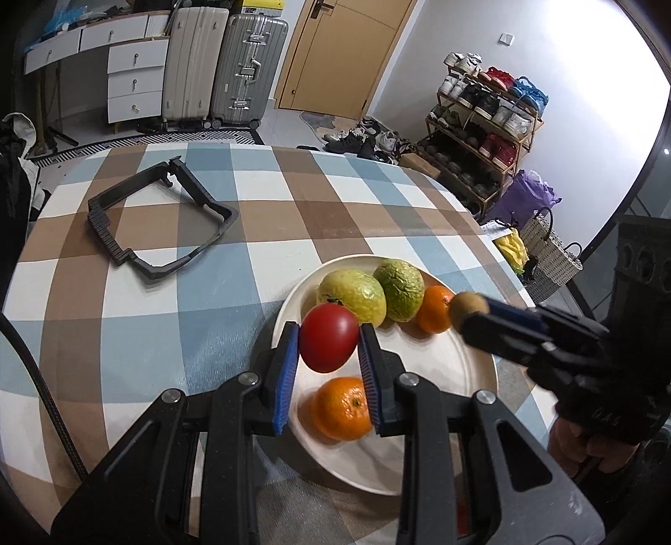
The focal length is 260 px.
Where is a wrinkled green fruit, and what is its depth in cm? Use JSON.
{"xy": [398, 282], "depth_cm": 19.3}
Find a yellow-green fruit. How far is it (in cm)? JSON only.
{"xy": [357, 295], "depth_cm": 16.8}
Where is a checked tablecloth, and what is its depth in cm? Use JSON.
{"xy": [166, 315], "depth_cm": 15.9}
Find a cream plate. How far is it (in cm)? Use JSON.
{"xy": [460, 377], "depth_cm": 19.8}
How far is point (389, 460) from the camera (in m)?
0.14
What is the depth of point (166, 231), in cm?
20.6
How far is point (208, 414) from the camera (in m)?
0.07
